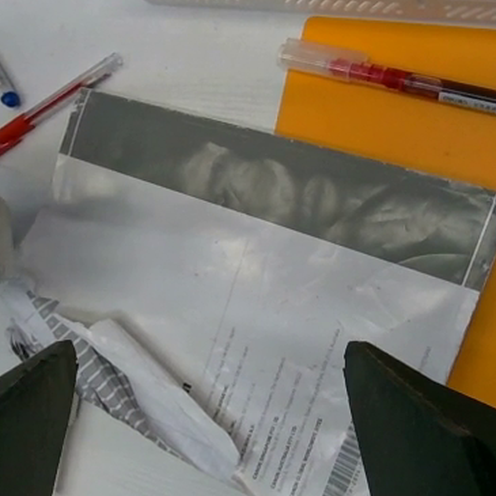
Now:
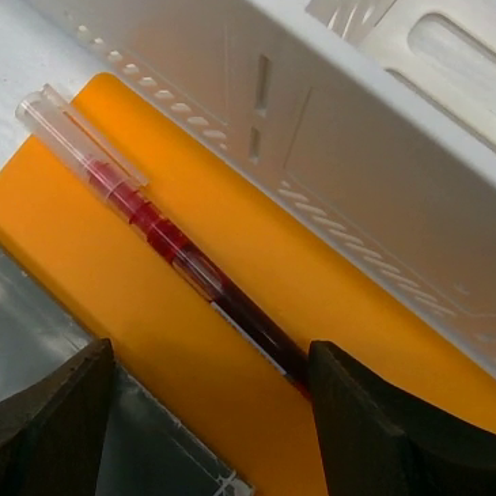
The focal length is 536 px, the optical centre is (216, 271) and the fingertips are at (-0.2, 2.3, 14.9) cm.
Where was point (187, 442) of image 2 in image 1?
[456, 187]
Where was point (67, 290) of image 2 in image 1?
[346, 146]
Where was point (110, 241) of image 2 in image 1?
[361, 100]
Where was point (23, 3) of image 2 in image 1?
[247, 11]
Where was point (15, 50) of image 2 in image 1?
[256, 38]
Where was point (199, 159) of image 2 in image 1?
[389, 27]
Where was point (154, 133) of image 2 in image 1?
[355, 29]
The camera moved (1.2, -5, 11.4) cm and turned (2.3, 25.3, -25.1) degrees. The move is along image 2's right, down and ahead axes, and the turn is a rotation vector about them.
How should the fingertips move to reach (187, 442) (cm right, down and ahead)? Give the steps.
Match in image 1: (456, 187)
Lens distortion: small
Without the rotation = (456, 187) rotated by (-2.3, -25.3, 25.1) degrees = (218, 266)
Disparity in y = 266 - 442 = -176 px
Pixels from centre = 266 - 271 = -5 px
Depth = (focal length · move down - pixels from centre · move ahead) / disparity = (536 · (-5) - (-5) · 11.4) / (-176) = (-2680 - (-57)) / (-176) = -2623 / (-176) = 14.9 cm
Right of the camera = (x - centre x) · depth / focal length = (187 - 216) · 14.9 / 536 = -0.8 cm
Down from the camera = (y - centre y) · depth / focal length = (442 - 271) · 14.9 / 536 = 4.8 cm
Offset = (right, down, depth) - fingertips = (-0.8, 4.8, 14.9) - (-0.2, 2.3, 14.9) = (-0.6, 2.5, 0.0) cm
Between the fingers? maybe
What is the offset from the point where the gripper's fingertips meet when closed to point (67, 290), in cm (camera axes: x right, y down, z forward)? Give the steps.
Match in image 1: (346, 146)
Lens distortion: small
Without the rotation = (346, 146) rotated by (-2.3, -25.3, 25.1) degrees = (148, 185)
Disparity in y = 185 - 290 = -105 px
Pixels from centre = 185 - 271 = -86 px
Depth = (focal length · move down - pixels from centre · move ahead) / disparity = (536 · (-5) - (-86) · 11.4) / (-105) = (-2680 - (-980.4)) / (-105) = -1699.6 / (-105) = 16.2 cm
Right of the camera = (x - centre x) · depth / focal length = (67 - 216) · 16.2 / 536 = -4.5 cm
Down from the camera = (y - centre y) · depth / focal length = (290 - 271) · 16.2 / 536 = 0.6 cm
Offset = (right, down, depth) - fingertips = (-4.5, 0.6, 16.2) - (-0.2, 2.3, 14.9) = (-4.3, -1.7, 1.3) cm
Between the fingers? no
